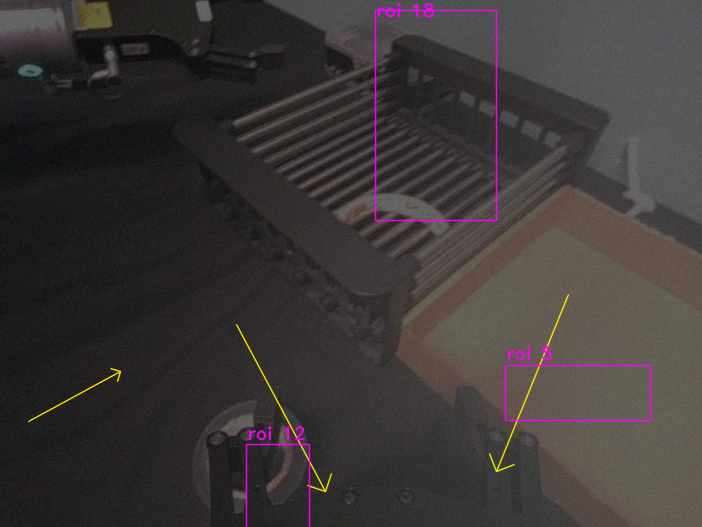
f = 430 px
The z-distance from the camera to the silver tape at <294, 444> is 22.9 cm.
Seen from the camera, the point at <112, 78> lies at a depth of 32.6 cm.
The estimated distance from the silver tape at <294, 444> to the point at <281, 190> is 14.8 cm.
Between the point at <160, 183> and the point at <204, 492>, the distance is 29.7 cm.
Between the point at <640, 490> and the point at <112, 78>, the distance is 44.3 cm.
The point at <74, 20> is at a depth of 30.9 cm.
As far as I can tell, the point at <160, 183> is 41.2 cm from the camera.
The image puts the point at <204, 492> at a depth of 21.5 cm.
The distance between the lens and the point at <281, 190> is 26.9 cm.
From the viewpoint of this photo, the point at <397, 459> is 24.7 cm away.
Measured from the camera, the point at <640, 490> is 23.5 cm away.
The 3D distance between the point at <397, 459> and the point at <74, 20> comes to 37.2 cm.
